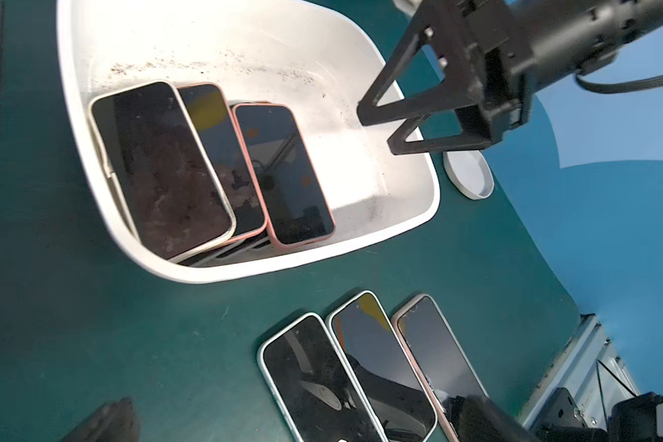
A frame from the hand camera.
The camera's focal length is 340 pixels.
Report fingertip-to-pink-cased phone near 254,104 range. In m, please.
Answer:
0.306 m
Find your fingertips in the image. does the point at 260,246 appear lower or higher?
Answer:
higher
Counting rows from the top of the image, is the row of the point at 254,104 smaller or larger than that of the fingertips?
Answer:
smaller
